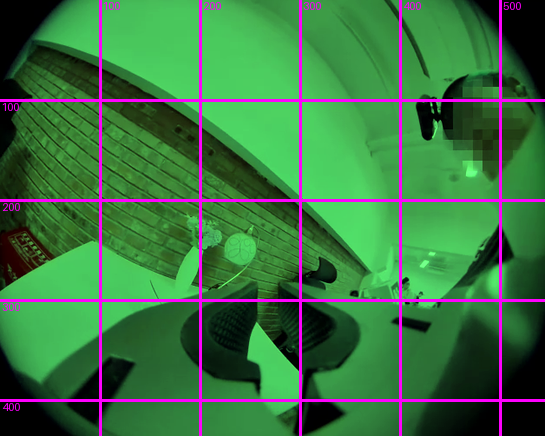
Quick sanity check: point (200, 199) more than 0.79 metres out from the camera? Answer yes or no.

no

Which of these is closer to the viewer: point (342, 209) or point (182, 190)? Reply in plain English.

Between point (342, 209) and point (182, 190), the lens is nearest to point (182, 190).

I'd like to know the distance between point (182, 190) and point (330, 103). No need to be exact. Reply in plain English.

The real-world distance between point (182, 190) and point (330, 103) is approximately 1.33 metres.

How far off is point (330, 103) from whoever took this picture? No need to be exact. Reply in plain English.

The camera sees point (330, 103) at a depth of 0.89 metres.

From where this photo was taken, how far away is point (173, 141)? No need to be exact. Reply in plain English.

From the lens, point (173, 141) is about 0.46 metres away.

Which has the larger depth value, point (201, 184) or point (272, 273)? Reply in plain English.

From the camera's viewpoint, the farther of point (201, 184) and point (272, 273) is point (272, 273).

